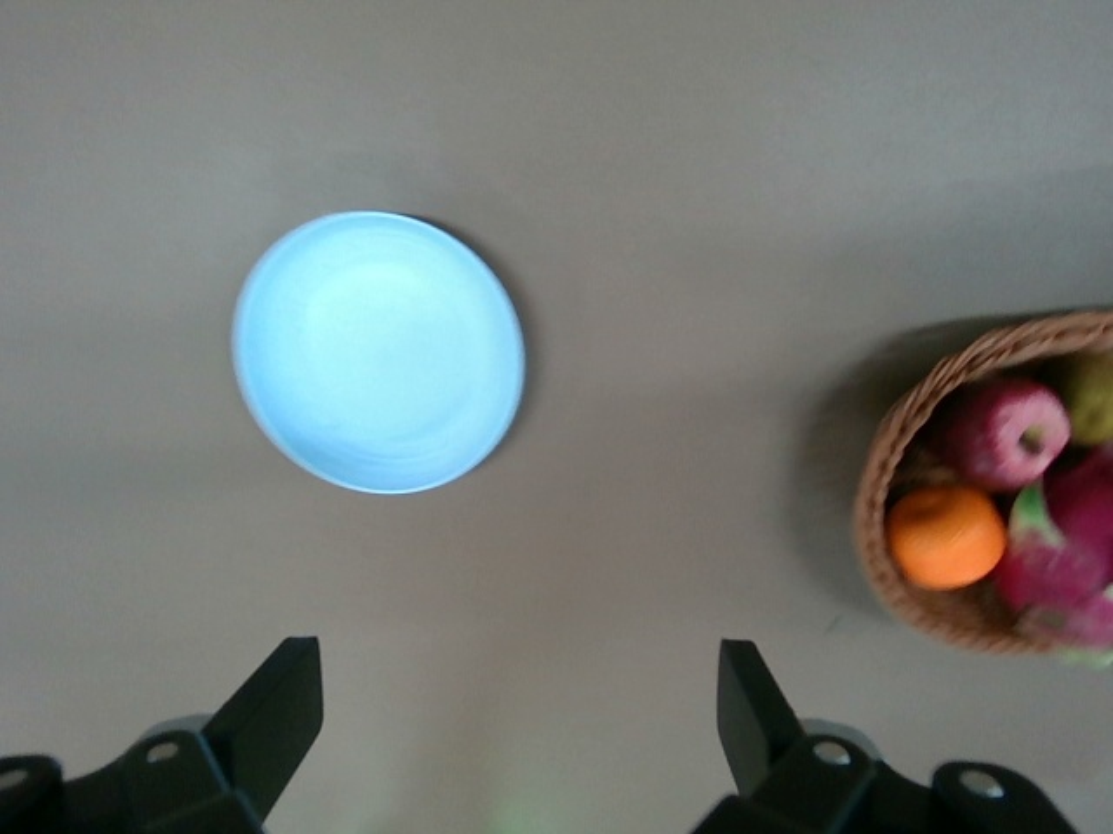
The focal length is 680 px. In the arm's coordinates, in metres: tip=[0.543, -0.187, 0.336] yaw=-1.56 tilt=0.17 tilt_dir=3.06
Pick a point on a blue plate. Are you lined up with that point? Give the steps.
Blue plate: at (381, 351)
Where the gripper would land: (555, 389)
Error right in the image ≈ -0.124 m
Error up in the image ≈ 0.031 m
Image right, in the arm's axes = (cos(yaw), sin(yaw)) = (cos(-1.56), sin(-1.56)) = (0.011, -1.000)
Image up, in the arm's axes = (-sin(yaw), cos(yaw)) = (1.000, 0.011)
Move = error right * image right + error up * image up = -0.124 * (0.011, -1.000) + 0.031 * (1.000, 0.011) = (0.030, 0.124) m
Target = tip + move = (0.543, -0.187) + (0.030, 0.124) = (0.573, -0.063) m
Length of the move = sqrt(0.030^2 + 0.124^2) = 0.128 m
Lined up (within 0.02 m)? 0.128 >= 0.02, so no
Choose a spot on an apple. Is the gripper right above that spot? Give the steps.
Apple: at (1006, 431)
Where the gripper would land: (555, 389)
Error right in the image ≈ 0.277 m
Error up in the image ≈ -0.012 m
Image right, in the arm's axes = (cos(yaw), sin(yaw)) = (cos(-1.56), sin(-1.56)) = (0.011, -1.000)
Image up, in the arm's axes = (-sin(yaw), cos(yaw)) = (1.000, 0.011)
Move = error right * image right + error up * image up = 0.277 * (0.011, -1.000) + (-0.012) * (1.000, 0.011) = (-0.009, -0.277) m
Target = tip + move = (0.543, -0.187) + (-0.009, -0.277) = (0.534, -0.464) m
Length of the move = sqrt((-0.009)^2 + (-0.277)^2) = 0.277 m
Lined up (within 0.02 m)? 0.277 >= 0.02, so no
